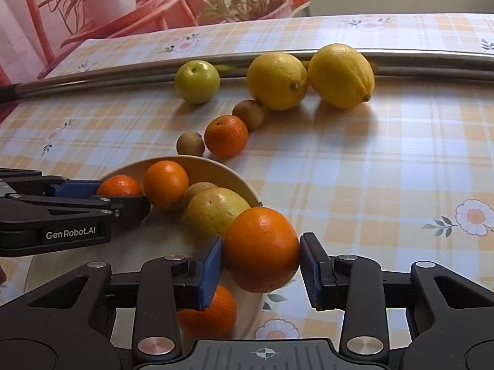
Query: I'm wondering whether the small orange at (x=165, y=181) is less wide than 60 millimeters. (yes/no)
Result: yes
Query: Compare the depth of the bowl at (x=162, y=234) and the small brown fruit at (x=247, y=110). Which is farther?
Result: I think the small brown fruit.
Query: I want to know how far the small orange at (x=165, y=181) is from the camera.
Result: I'd say 258 millimeters.
